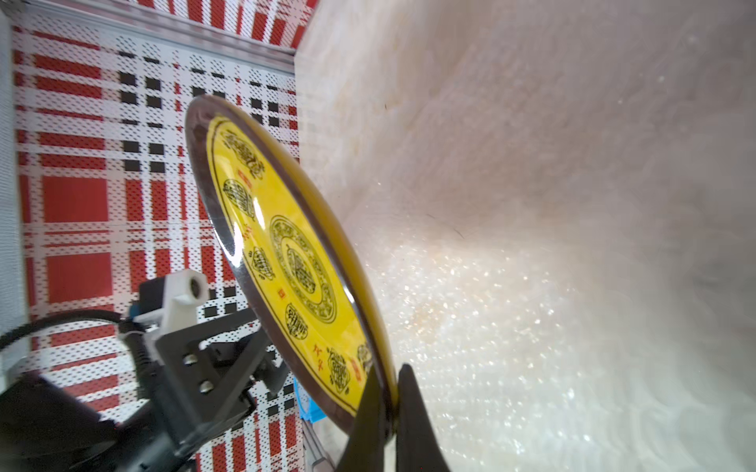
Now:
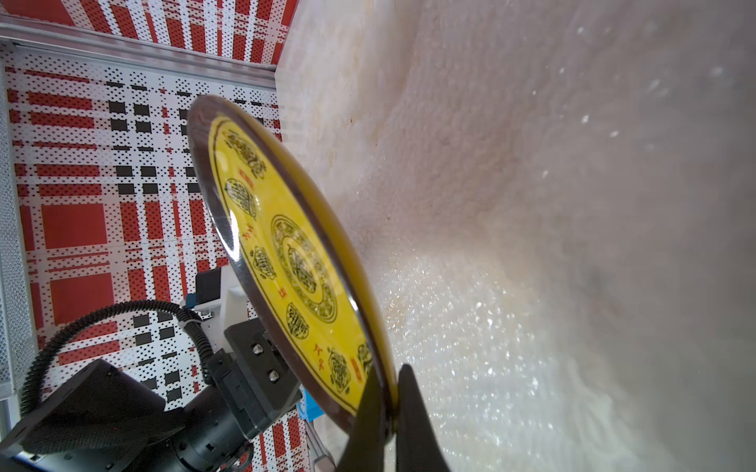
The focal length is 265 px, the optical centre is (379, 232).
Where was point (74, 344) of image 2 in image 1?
[67, 325]
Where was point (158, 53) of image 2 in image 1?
[174, 25]
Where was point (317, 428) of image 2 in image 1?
[316, 428]
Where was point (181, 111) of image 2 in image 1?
[194, 88]
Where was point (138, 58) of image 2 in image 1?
[153, 28]
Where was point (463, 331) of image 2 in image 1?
[506, 337]
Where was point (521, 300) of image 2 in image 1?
[583, 309]
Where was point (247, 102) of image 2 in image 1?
[262, 85]
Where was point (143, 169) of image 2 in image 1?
[151, 146]
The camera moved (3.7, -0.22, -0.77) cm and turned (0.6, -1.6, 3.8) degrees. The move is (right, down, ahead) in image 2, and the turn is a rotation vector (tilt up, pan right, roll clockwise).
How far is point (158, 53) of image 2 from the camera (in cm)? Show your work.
Match in image 1: (174, 25)
Lens distortion: small, but non-square pixels can throw off triangulation
Depth ≈ 49.4 cm
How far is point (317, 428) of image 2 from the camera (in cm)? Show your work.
Match in image 1: (316, 428)
Lens distortion: small, but non-square pixels can throw off triangulation
Depth ≈ 52.9 cm
